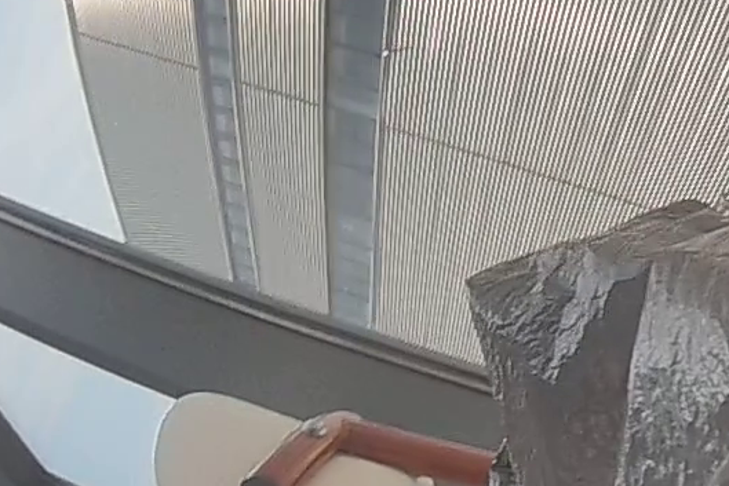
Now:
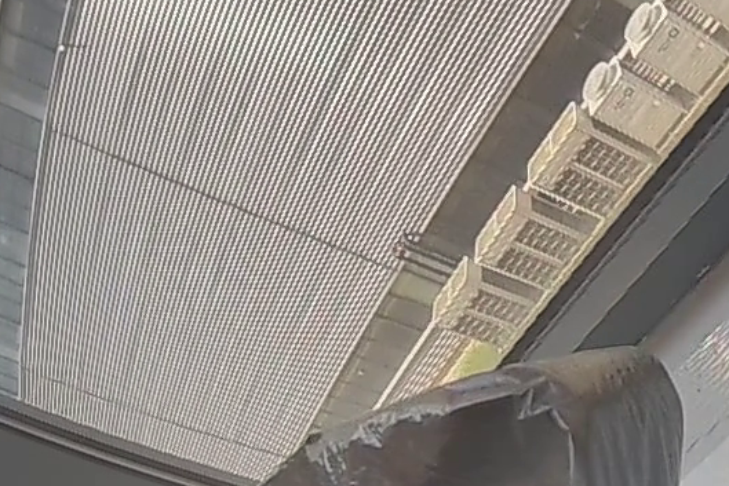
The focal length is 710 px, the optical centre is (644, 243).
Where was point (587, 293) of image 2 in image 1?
out of view
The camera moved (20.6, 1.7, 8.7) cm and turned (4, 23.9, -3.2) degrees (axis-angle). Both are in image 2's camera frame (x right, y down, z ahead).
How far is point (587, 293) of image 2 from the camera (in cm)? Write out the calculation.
In image 1: out of view, so can't triangulate
Estimated depth: about 70.2 cm
